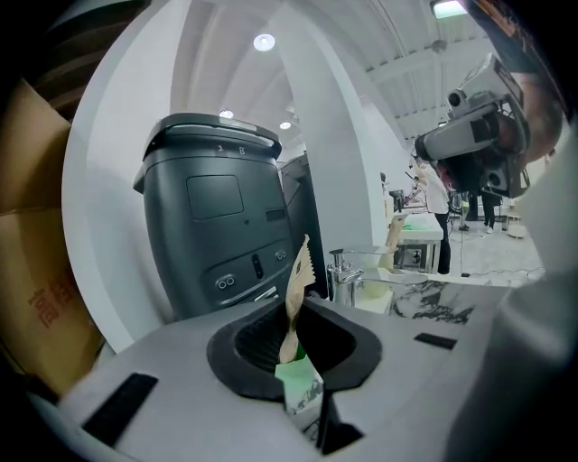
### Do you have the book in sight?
no

